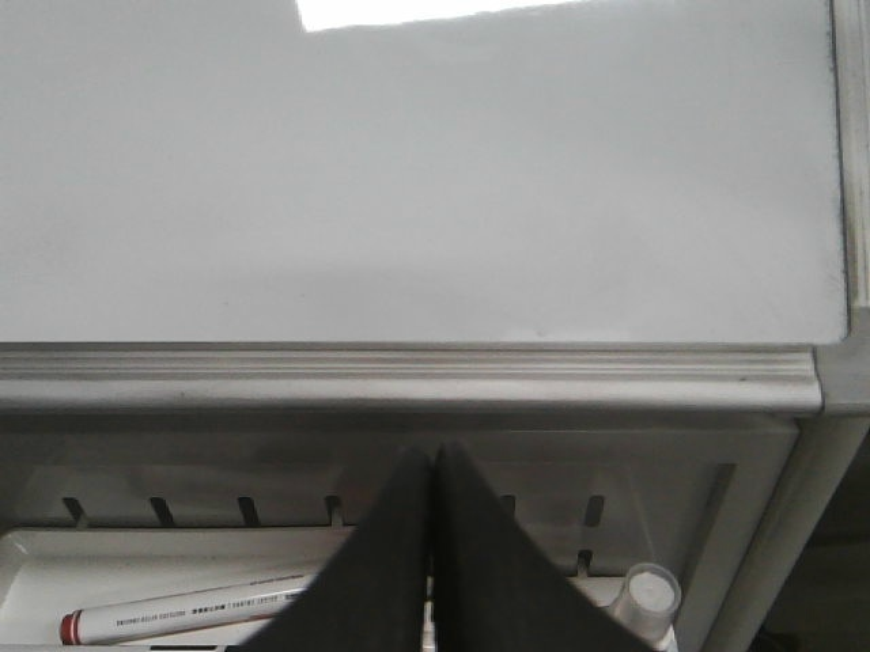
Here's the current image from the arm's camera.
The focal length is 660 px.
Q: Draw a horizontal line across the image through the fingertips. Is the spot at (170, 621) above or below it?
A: The spot at (170, 621) appears below the fingertips in the image.
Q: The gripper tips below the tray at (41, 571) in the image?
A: No.
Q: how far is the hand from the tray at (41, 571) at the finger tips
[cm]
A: 28.8 centimetres from the fingertips.
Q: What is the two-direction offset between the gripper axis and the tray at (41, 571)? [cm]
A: Move the gripper 18.6 centimetres left and 15.4 centimetres down.
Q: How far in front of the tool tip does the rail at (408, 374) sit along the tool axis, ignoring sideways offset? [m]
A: 0.078 metres along the approach axis.
